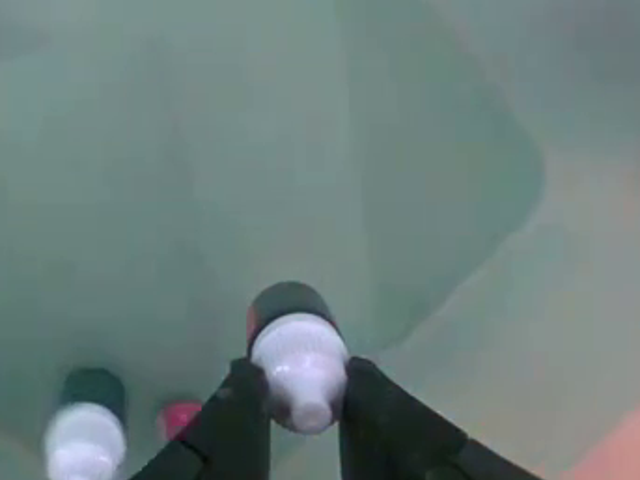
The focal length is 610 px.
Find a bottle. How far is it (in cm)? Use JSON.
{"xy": [86, 426], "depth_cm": 13.9}
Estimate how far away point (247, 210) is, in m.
0.17
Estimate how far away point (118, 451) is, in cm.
14.0
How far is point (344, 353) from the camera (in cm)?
10.6
